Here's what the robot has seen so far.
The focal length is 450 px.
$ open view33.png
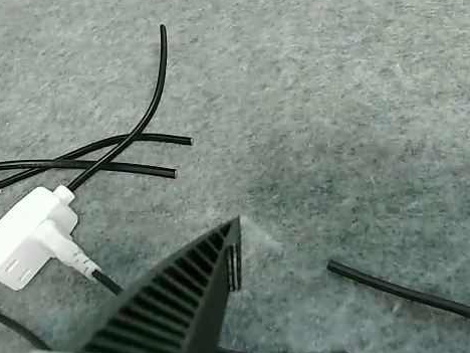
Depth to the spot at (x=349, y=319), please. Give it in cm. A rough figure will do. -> 19 cm
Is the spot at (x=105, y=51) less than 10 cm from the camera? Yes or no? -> No
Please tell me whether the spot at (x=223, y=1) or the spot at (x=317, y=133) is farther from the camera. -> The spot at (x=223, y=1)
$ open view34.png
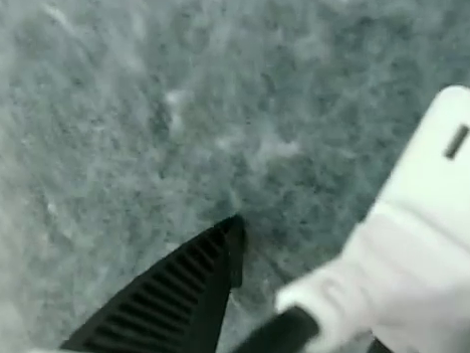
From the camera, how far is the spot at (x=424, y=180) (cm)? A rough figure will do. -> 9 cm
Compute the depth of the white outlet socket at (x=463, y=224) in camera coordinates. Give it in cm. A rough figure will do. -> 8 cm
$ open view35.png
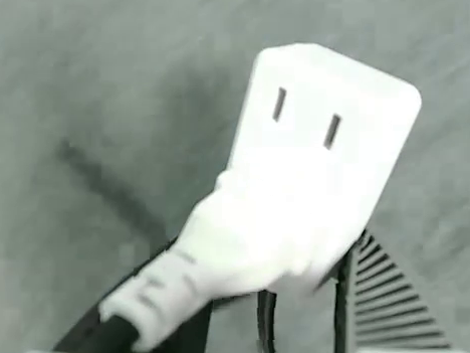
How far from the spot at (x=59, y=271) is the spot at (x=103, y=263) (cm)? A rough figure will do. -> 3 cm
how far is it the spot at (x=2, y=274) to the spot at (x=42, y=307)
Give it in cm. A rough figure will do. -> 3 cm
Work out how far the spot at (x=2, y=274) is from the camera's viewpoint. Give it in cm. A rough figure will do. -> 26 cm
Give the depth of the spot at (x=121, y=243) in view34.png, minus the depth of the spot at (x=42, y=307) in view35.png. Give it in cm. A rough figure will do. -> -13 cm
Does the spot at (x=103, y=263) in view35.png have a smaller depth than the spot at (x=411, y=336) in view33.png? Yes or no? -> No
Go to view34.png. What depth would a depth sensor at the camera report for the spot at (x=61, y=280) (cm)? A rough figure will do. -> 13 cm
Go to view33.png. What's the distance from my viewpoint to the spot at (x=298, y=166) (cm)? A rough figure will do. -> 24 cm
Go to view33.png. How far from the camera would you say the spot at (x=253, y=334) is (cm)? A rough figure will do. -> 20 cm
